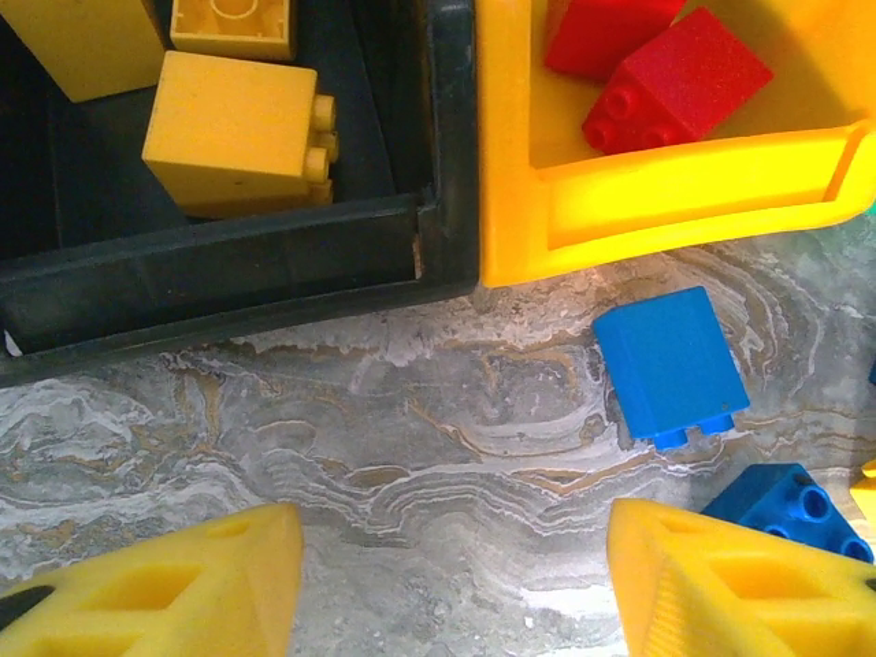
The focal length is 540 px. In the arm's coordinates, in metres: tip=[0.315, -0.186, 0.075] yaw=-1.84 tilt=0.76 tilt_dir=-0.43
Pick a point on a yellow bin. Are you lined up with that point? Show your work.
Yellow bin: pixel (789, 164)
Where the gripper would land if it went straight down: (420, 518)
Gap right in the picture: about 0.094 m
Gap up in the picture: about 0.090 m
Picture right, in the arm's axes = (cos(yaw), sin(yaw)) = (cos(-1.84), sin(-1.84)) = (-0.266, -0.964)
Picture up, in the arm's axes = (-sin(yaw), cos(yaw)) = (0.964, -0.266)
Move = gap right * picture right + gap up * picture up = 0.094 * (-0.266, -0.964) + 0.090 * (0.964, -0.266) = (0.062, -0.115) m
Target = tip + move = (0.315, -0.186) + (0.062, -0.115) = (0.377, -0.301) m
Distance to move = sqrt(0.062^2 + (-0.115)^2) = 0.131 m
Lined up (within 0.02 m)? 0.131 >= 0.02, so no
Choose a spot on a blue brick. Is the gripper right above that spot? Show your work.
Blue brick: pixel (674, 375)
Where the gripper would land if it went straight down: (420, 518)
Gap right in the picture: about 0.070 m
Gap up in the picture: about 0.038 m
Picture right, in the arm's axes = (cos(yaw), sin(yaw)) = (cos(-1.84), sin(-1.84)) = (-0.266, -0.964)
Picture up, in the arm's axes = (-sin(yaw), cos(yaw)) = (0.964, -0.266)
Move = gap right * picture right + gap up * picture up = 0.070 * (-0.266, -0.964) + 0.038 * (0.964, -0.266) = (0.018, -0.078) m
Target = tip + move = (0.315, -0.186) + (0.018, -0.078) = (0.333, -0.264) m
Distance to move = sqrt(0.018^2 + (-0.078)^2) = 0.080 m
Lined up (within 0.02 m)? 0.080 >= 0.02, so no
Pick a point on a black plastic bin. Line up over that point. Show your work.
Black plastic bin: pixel (111, 277)
Where the gripper would land if it went straight down: (420, 518)
Gap right in the picture: about -0.071 m
Gap up in the picture: about 0.050 m
Picture right, in the arm's axes = (cos(yaw), sin(yaw)) = (cos(-1.84), sin(-1.84)) = (-0.266, -0.964)
Picture up, in the arm's axes = (-sin(yaw), cos(yaw)) = (0.964, -0.266)
Move = gap right * picture right + gap up * picture up = -0.071 * (-0.266, -0.964) + 0.050 * (0.964, -0.266) = (0.067, 0.055) m
Target = tip + move = (0.315, -0.186) + (0.067, 0.055) = (0.382, -0.131) m
Distance to move = sqrt(0.067^2 + 0.055^2) = 0.087 m
Lined up before the move (within 0.02 m)? 0.087 >= 0.02, so no
